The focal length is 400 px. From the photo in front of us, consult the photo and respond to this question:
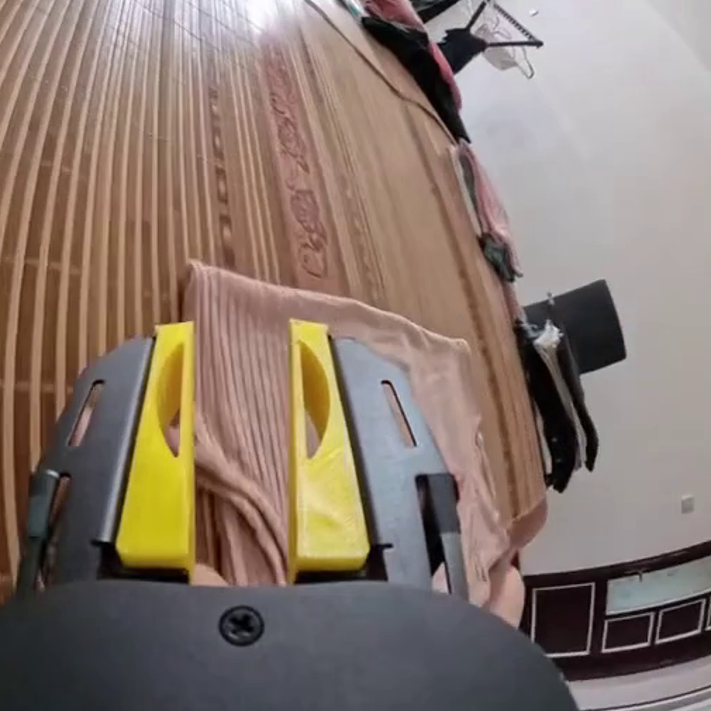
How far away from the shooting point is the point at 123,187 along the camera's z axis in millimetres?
217

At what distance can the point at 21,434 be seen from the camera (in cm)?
13.8

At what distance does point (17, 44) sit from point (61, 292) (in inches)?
7.79

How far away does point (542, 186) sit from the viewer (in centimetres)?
298.6

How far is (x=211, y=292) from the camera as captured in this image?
258 mm

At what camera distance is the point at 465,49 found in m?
2.668

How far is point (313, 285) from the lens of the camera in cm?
38.2

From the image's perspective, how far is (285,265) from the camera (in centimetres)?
35.2

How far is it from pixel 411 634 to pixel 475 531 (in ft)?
2.117

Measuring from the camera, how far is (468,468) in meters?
0.647

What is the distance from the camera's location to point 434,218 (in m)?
0.861

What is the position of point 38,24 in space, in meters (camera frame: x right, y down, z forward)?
(-0.218, -0.253, 0.165)

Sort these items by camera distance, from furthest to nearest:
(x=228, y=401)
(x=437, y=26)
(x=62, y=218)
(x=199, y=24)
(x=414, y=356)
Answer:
1. (x=437, y=26)
2. (x=414, y=356)
3. (x=199, y=24)
4. (x=228, y=401)
5. (x=62, y=218)

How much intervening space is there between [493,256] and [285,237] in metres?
1.009

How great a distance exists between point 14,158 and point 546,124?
3794mm

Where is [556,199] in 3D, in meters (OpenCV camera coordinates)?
(1.680, -1.172, 2.939)

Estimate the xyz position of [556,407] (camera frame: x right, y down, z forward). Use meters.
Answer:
(0.666, 0.173, 1.259)

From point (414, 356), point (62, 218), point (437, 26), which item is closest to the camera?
point (62, 218)

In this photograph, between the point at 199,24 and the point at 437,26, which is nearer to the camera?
the point at 199,24

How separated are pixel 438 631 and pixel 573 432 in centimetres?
145.5

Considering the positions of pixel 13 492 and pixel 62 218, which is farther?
pixel 62 218

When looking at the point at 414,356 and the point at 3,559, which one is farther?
the point at 414,356

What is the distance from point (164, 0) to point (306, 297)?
384mm
